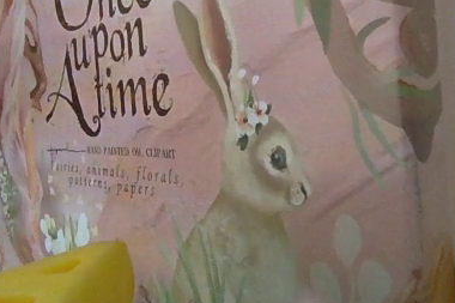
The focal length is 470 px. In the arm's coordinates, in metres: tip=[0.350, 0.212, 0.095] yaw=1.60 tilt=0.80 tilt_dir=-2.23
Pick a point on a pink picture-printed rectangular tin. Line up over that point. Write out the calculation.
Pink picture-printed rectangular tin: pixel (189, 13)
Where the gripper would land: (294, 264)
Error right in the image ≈ -0.027 m
Error up in the image ≈ 0.052 m
Image right, in the arm's axes = (cos(yaw), sin(yaw)) = (cos(1.60), sin(1.60)) = (-0.029, 1.000)
Image up, in the arm's axes = (-sin(yaw), cos(yaw)) = (-1.000, -0.029)
Move = error right × image right + error up × image up = -0.027 × (-0.029, 1.000) + 0.052 × (-1.000, -0.029) = (-0.051, -0.029) m
New position = tip + move = (0.350, 0.212) + (-0.051, -0.029) = (0.299, 0.183) m
Distance to move = √((-0.051)² + (-0.029)²) = 0.059 m
Already lined up (within 0.02 m)? 0.059 ≥ 0.02, so no
